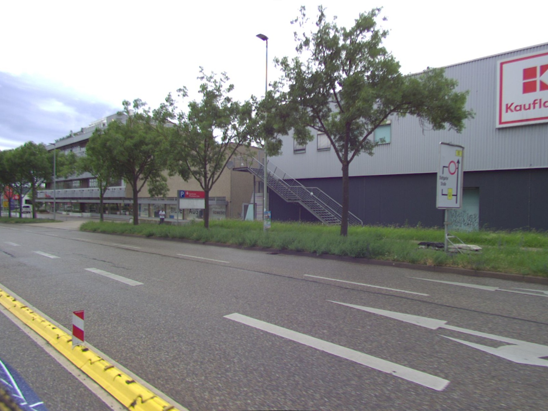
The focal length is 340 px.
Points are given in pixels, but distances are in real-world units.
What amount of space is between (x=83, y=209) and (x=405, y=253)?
80347 millimetres

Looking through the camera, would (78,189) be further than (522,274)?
Yes

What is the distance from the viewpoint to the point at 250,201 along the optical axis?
120ft

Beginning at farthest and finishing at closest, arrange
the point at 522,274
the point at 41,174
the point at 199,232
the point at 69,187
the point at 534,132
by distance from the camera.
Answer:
the point at 69,187
the point at 41,174
the point at 534,132
the point at 199,232
the point at 522,274

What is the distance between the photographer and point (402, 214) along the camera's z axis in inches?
976

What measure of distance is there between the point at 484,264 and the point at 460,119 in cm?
512

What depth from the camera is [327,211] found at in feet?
93.6

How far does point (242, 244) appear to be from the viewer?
49.1 ft

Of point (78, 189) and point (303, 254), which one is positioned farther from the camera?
point (78, 189)

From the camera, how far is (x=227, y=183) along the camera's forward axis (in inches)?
1659

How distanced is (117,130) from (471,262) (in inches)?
965

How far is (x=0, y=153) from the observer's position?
4929cm

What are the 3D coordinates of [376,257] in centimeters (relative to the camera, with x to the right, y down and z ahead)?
(322, 157, 1067)

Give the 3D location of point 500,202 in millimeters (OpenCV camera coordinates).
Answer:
(13925, -196, 20745)

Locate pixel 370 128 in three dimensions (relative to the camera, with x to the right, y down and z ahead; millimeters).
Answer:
(3859, -2970, 13596)

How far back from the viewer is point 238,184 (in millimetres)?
42912

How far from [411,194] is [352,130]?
12.1 meters

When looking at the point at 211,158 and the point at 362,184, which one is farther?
the point at 362,184

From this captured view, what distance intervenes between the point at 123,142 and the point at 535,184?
27943 mm

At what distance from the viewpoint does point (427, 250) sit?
10.1m

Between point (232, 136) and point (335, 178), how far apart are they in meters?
10.6

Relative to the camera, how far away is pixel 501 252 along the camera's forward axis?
9274 millimetres

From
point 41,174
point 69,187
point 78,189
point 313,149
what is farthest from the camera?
point 69,187
